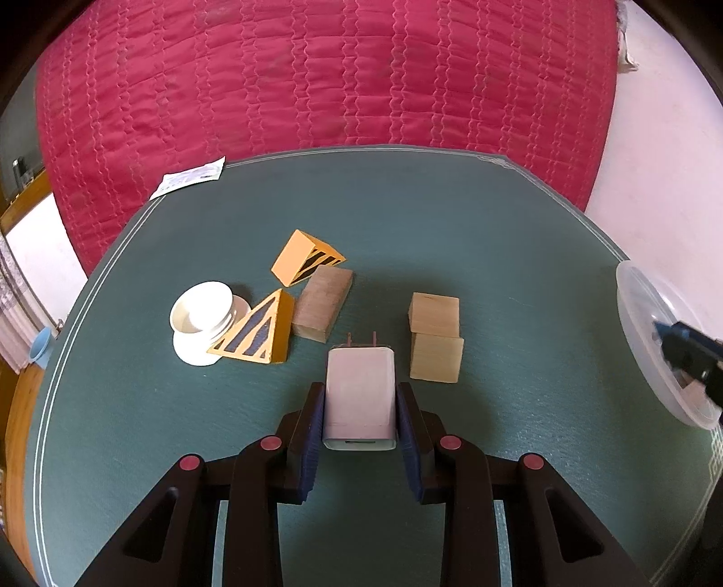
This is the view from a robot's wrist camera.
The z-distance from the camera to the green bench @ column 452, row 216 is 0.30 m.
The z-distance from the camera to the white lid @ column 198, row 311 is 0.17 m.
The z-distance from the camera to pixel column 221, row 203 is 0.32 m.
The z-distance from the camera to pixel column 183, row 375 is 0.16 m.
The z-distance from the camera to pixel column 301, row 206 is 0.31 m.
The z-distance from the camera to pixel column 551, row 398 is 0.15 m.
